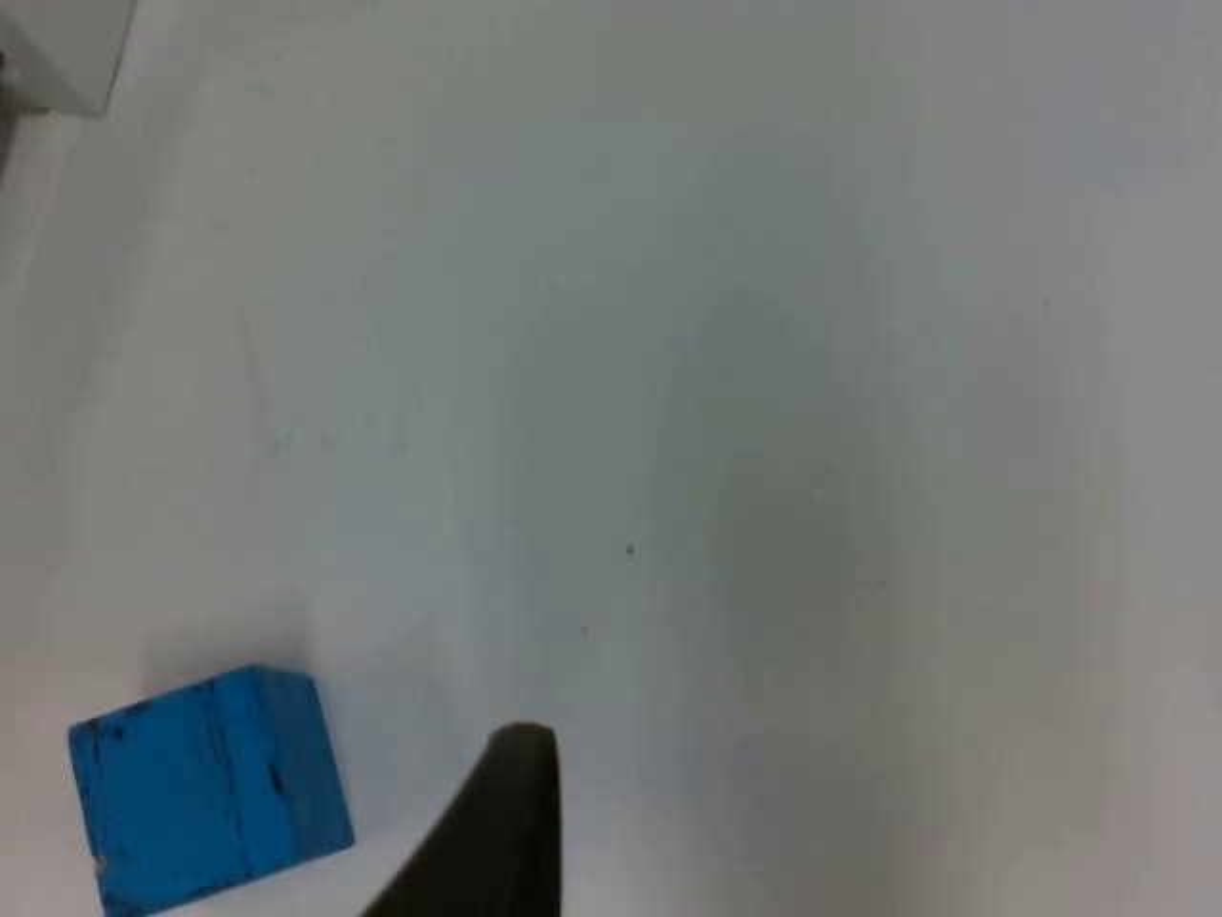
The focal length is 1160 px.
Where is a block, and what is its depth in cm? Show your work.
Pixel: (207, 784)
Edges: (86, 827), (333, 745)
Apparent span = √((333 - 86)² + (827 - 745)²) = 260 px
True span ≈ 6.6 cm
Depth = focal length × true span / apparent span = 1160 × 6.6 / 260 = 29.4 cm
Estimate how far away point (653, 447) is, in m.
0.35
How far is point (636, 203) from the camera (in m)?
0.37
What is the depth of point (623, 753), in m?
0.33
